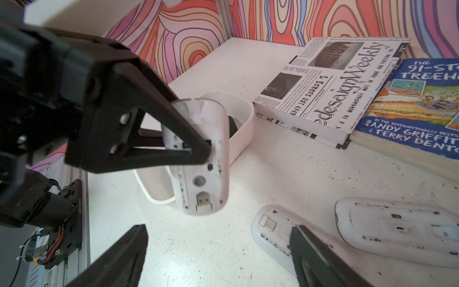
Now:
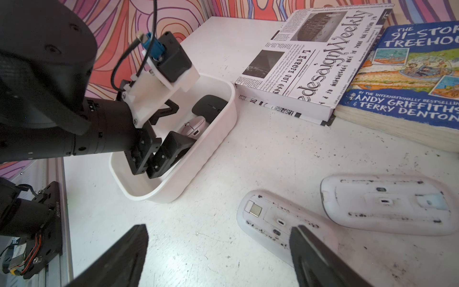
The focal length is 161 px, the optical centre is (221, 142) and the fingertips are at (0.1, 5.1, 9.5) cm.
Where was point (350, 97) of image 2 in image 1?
[365, 124]
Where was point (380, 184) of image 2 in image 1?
[395, 211]
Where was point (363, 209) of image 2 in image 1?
[378, 233]
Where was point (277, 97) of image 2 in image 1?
[294, 118]
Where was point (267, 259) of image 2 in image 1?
[280, 274]
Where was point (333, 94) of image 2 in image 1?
[349, 120]
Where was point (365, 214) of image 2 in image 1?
[380, 239]
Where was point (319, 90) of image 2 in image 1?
[335, 115]
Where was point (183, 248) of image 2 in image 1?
[196, 255]
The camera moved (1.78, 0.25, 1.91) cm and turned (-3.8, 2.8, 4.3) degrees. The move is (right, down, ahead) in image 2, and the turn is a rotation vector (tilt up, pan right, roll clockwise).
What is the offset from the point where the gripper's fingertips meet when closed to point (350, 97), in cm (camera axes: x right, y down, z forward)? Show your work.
In image 1: (365, 124)
Lens distortion: small
Corrected for the turn = (365, 124) rotated by (3.8, -2.8, -4.3) degrees = (351, 104)
Parallax in y = 104 - 97 = 7 px, too small to triangulate
Estimated depth ≈ 24.2 cm
Right of the camera ≈ 19.4 cm
Down from the camera ≈ -6.4 cm
From the fingertips = (right, down, depth) - fingertips = (19.4, -6.4, 24.2) - (0.1, 5.1, 9.5) = (19.3, -11.5, 14.7) cm
Between the fingers? no
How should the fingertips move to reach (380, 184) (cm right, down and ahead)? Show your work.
In image 1: (395, 211)
Lens distortion: small
Corrected for the turn = (395, 211) rotated by (3.8, -2.8, -4.3) degrees = (379, 184)
Parallax in x = 379 - 380 = -1 px, too small to triangulate
Estimated depth ≈ 17.9 cm
Right of the camera ≈ 17.7 cm
Down from the camera ≈ 4.3 cm
From the fingertips = (right, down, depth) - fingertips = (17.7, 4.3, 17.9) - (0.1, 5.1, 9.5) = (17.6, -0.8, 8.4) cm
Between the fingers? no
